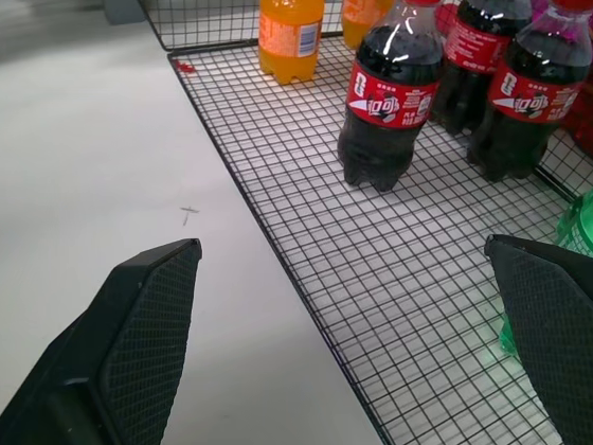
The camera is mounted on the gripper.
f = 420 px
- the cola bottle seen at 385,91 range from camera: 0.279 metres
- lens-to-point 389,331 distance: 0.257 metres
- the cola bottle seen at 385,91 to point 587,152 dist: 0.246 metres
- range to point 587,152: 0.390 metres
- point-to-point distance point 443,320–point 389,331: 0.038 metres
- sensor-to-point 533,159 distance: 0.340 metres
